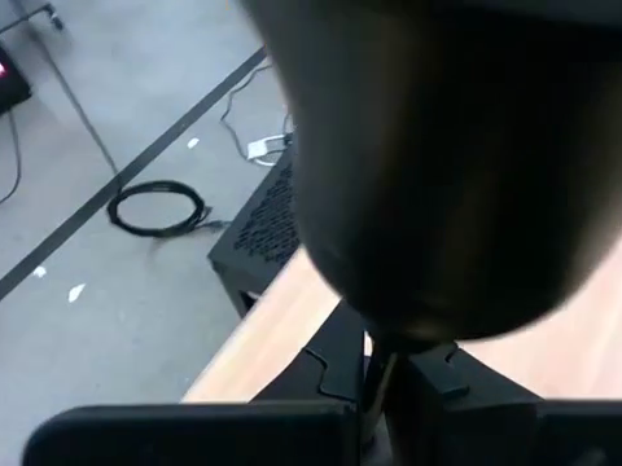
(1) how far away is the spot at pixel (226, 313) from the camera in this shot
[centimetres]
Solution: 122.0
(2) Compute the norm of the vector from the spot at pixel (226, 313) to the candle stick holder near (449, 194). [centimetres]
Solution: 122.3
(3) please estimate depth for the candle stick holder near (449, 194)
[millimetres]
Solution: 49
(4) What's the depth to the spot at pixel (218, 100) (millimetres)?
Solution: 1774
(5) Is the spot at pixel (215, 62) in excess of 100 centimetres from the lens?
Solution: Yes
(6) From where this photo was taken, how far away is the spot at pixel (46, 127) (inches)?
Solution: 70.7
